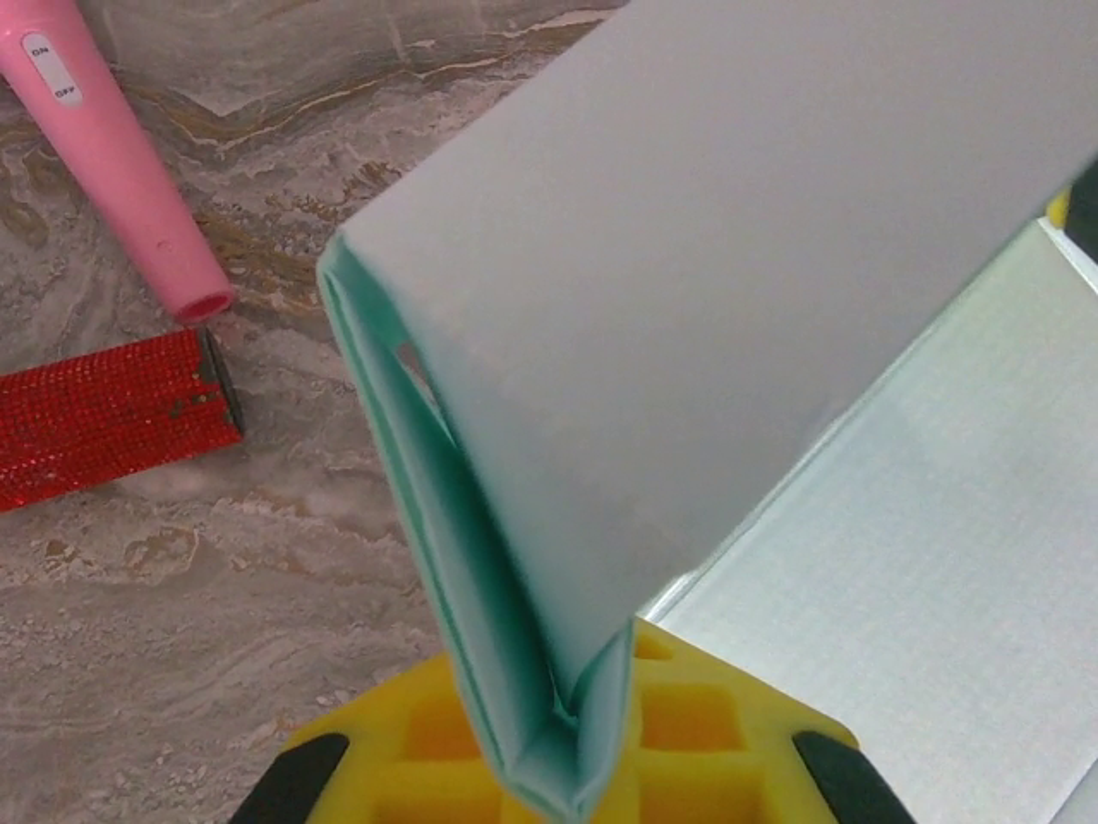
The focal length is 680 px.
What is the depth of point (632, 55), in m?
0.070
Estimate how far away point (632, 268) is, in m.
0.063
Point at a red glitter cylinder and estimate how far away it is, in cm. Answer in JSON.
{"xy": [105, 416], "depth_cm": 18.9}
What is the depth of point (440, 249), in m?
0.066
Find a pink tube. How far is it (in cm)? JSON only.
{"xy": [52, 60], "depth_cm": 21.4}
